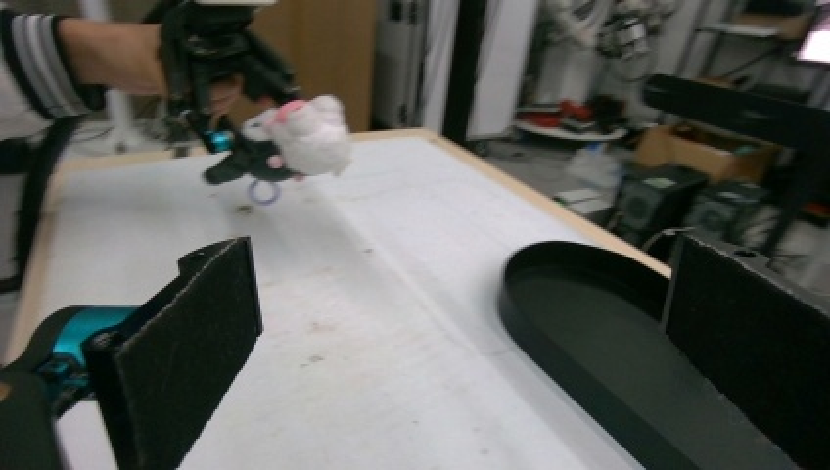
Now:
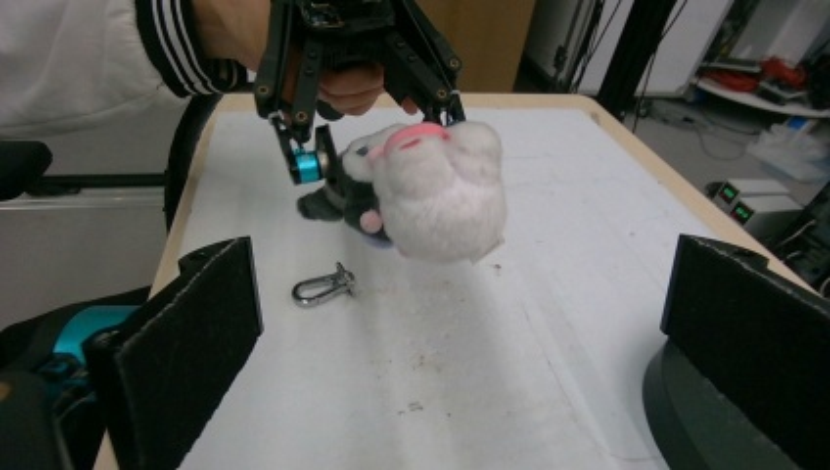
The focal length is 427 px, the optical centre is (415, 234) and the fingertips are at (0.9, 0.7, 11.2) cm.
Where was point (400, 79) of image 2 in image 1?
[256, 83]
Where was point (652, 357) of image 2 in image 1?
[500, 287]
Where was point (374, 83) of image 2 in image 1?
[232, 90]
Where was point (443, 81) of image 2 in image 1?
[286, 82]
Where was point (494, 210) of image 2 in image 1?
[346, 137]
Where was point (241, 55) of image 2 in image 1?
[114, 80]
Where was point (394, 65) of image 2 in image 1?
[252, 75]
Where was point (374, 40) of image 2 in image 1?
[237, 60]
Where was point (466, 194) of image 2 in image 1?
[330, 131]
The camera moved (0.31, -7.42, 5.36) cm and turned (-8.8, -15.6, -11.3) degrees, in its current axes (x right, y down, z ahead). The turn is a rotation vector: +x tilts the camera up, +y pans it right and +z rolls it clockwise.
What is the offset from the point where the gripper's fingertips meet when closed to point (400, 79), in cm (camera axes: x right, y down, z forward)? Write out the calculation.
In image 1: (256, 83)
Lens distortion: small
Without the rotation = (256, 83) rotated by (8.8, 15.6, 11.3) degrees = (411, -3)
Parallax in y = -3 - 79 = -82 px
Pixels from centre = -3 - 234 = -237 px
Depth = (focal length * move down - pixels from centre * move ahead) / parallax = (427 * (-7.42) - (-237) * 5.36) / (-82) = (-3168.34 - (-1270.32)) / (-82) = -1898.02 / (-82) = 23.1 cm
Right of the camera = (x - centre x) * depth / focal length = (400 - 415) * 23.1 / 427 = -0.8 cm
Down from the camera = (y - centre y) * depth / focal length = (79 - 234) * 23.1 / 427 = -8.4 cm
From the fingertips = (right, down, depth) - fingertips = (-0.8, -8.4, 23.1) - (0.9, 0.7, 11.2) = (-1.7, -9.1, 11.9) cm
If I closed now, would that point be between the fingertips? no
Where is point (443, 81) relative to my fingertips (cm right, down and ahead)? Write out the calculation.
In image 1: (286, 82)
Lens distortion: small
Without the rotation = (286, 82) rotated by (8.8, 15.6, 11.3) degrees = (440, -2)
Parallax in y = -2 - 81 = -83 px
Pixels from centre = -2 - 234 = -236 px
Depth = (focal length * move down - pixels from centre * move ahead) / parallax = (427 * (-7.42) - (-236) * 5.36) / (-83) = (-3168.34 - (-1264.96)) / (-83) = -1903.38 / (-83) = 22.9 cm
Right of the camera = (x - centre x) * depth / focal length = (443 - 415) * 22.9 / 427 = 1.5 cm
Down from the camera = (y - centre y) * depth / focal length = (81 - 234) * 22.9 / 427 = -8.2 cm
From the fingertips = (right, down, depth) - fingertips = (1.5, -8.2, 22.9) - (0.9, 0.7, 11.2) = (0.6, -8.9, 11.7) cm
If I closed now, would that point be between the fingertips? no
